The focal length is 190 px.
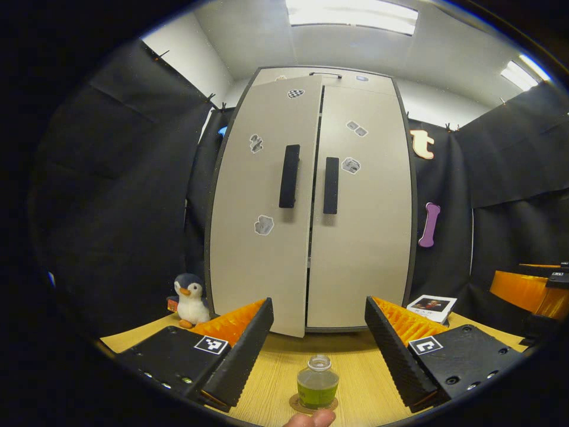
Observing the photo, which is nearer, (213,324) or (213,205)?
(213,324)

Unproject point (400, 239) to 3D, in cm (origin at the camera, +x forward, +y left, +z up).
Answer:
(38.0, -26.3, -6.8)

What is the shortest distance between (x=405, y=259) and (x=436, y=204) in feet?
2.67

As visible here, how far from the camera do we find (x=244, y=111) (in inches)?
19.76

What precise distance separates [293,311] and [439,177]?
114.8cm

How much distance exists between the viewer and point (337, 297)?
400 millimetres

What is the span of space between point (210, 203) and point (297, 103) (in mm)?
385

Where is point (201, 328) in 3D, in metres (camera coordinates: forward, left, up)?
(0.087, 0.054, -0.075)

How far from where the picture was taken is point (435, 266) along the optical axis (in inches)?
32.99

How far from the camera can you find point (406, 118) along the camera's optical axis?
1.342ft

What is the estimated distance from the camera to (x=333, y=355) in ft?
1.32

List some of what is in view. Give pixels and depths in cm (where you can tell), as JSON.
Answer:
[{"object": "plush penguin", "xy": [191, 299], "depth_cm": 55.9}, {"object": "wooden table", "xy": [358, 362]}, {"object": "tall beige cabinet", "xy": [358, 236], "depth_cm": 39.7}, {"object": "round coaster", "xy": [298, 405]}]

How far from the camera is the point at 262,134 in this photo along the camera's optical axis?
1.521 feet

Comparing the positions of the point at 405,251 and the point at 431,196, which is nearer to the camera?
the point at 405,251

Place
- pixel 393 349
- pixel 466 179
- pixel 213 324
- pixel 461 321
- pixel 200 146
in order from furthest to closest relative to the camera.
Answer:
pixel 200 146
pixel 466 179
pixel 461 321
pixel 213 324
pixel 393 349

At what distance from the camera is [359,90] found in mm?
449

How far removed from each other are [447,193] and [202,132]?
5.809 ft

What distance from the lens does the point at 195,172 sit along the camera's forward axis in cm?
119.1
